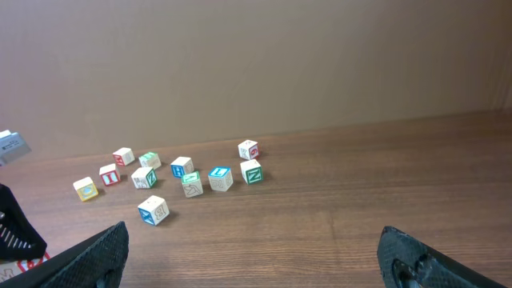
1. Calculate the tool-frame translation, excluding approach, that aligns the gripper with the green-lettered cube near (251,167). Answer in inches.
left by 0.2 inches; down by 6.1 inches
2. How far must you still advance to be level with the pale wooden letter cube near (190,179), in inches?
12.0 inches
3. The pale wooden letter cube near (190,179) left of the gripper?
yep
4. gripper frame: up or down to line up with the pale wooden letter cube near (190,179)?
down
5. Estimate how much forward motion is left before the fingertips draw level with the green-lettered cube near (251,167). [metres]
0.321 metres
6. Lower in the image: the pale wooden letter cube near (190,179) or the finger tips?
the finger tips
